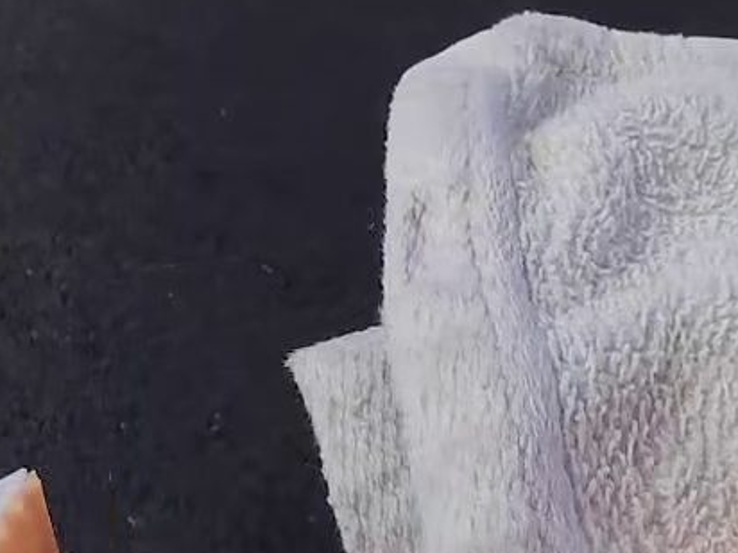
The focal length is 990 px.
Which is nearer to us in this shot, the spot at [627, 450] or the spot at [111, 407]?
the spot at [627, 450]
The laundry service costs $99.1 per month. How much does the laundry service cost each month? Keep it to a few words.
$99.1 per month
the depth at the towel at pixel [683, 378] (inches)?
approximately 4.8in
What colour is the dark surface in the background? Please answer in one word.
Black
depth of the spot at [128, 269]
(Unit: inches)
approximately 6.4in
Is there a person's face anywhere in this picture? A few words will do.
No, no face is visible.
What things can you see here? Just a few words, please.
A pale towel, a dark surface, and an orange-and-white object at the corner
Looking at this photo, what's the depth of the spot at [133, 208] (inches)?
approximately 6.6in
